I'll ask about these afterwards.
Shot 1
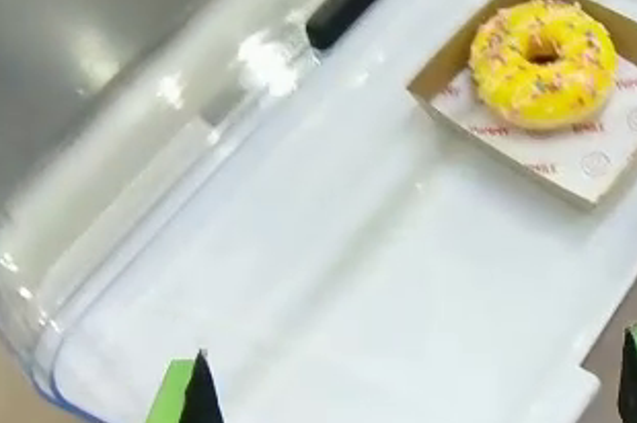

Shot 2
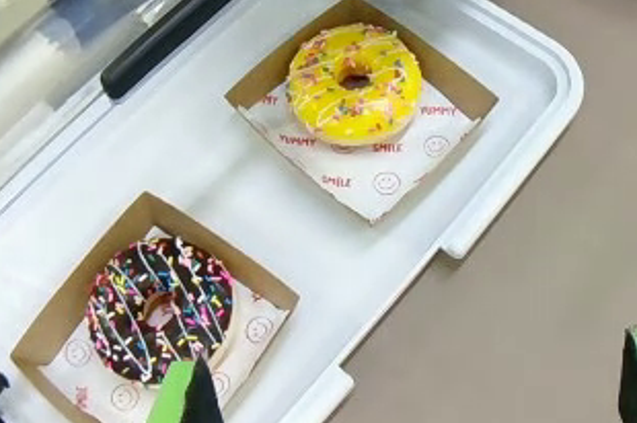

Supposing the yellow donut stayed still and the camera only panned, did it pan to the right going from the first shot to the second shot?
yes

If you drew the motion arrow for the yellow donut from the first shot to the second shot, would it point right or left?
left

